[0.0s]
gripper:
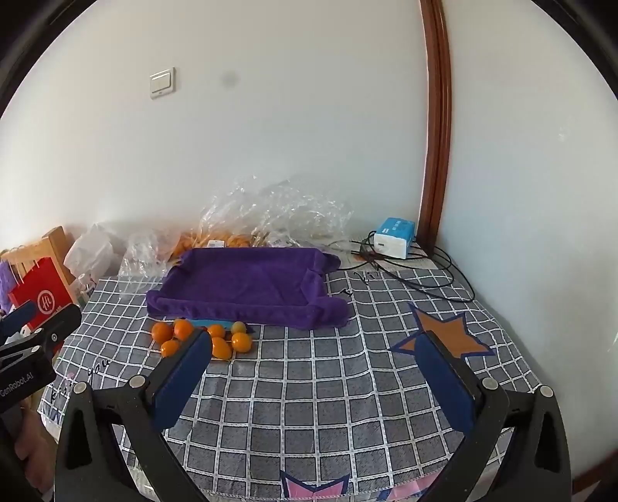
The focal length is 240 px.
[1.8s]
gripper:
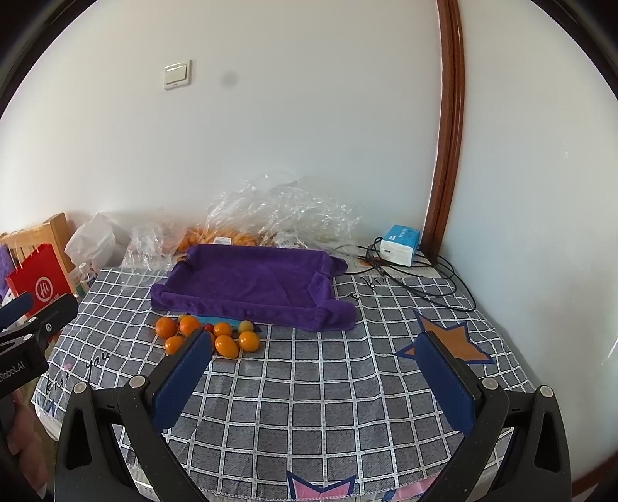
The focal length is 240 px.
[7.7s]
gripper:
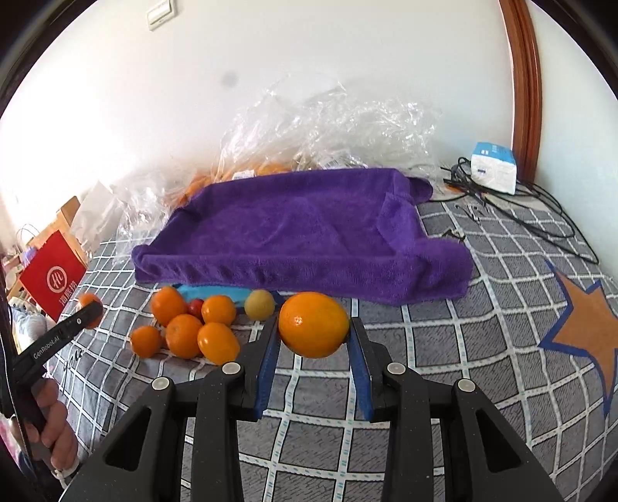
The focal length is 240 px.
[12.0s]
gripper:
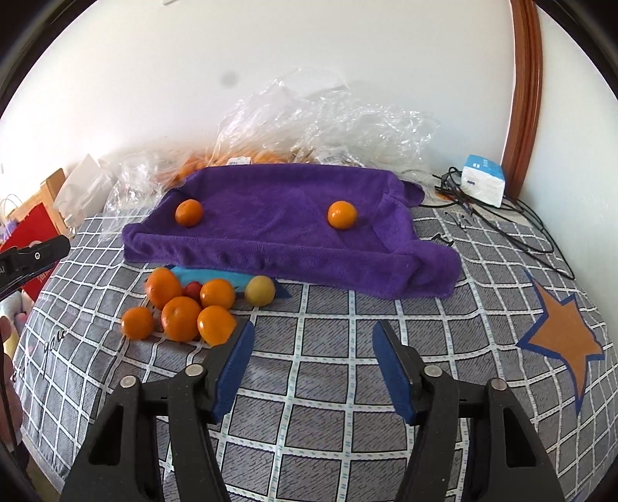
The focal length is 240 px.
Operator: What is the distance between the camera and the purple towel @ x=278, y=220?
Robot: approx. 11.7 in
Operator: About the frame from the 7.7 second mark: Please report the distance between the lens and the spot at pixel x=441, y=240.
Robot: approx. 7.4 in
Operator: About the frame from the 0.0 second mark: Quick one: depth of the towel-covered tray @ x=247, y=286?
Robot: approx. 19.3 in
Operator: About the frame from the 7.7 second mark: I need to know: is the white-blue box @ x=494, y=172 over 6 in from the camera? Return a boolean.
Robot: true
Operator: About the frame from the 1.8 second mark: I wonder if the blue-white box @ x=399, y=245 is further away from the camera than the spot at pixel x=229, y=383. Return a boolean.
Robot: true
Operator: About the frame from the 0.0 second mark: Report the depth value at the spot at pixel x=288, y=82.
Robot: approx. 19.5 in
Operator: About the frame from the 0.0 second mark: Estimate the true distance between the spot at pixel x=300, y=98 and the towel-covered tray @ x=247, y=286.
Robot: approx. 19.7 in
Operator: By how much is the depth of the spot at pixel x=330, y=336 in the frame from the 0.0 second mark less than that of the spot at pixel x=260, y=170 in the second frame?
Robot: 9.3 in
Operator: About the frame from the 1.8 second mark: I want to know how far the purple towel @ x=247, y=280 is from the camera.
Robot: approx. 20.0 in
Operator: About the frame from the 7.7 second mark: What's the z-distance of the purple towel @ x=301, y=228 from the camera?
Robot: approx. 11.5 in
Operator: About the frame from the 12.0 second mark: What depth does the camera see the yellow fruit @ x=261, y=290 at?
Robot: approx. 7.9 in
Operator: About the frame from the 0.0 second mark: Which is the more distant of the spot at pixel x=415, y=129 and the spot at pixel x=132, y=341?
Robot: the spot at pixel x=415, y=129
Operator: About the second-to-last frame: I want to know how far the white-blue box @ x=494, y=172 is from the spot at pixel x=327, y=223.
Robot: approx. 12.3 in
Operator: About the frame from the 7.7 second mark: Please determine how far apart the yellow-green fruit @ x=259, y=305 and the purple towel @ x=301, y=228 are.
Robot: approx. 5.0 in
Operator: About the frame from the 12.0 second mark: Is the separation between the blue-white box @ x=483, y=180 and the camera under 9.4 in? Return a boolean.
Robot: false
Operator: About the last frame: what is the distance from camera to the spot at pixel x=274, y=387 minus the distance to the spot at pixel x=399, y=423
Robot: approx. 1.0 in
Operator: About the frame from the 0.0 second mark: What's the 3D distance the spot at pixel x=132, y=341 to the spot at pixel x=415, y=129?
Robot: approx. 34.9 in
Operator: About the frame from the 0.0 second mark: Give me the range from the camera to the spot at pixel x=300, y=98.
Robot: approx. 20.6 in
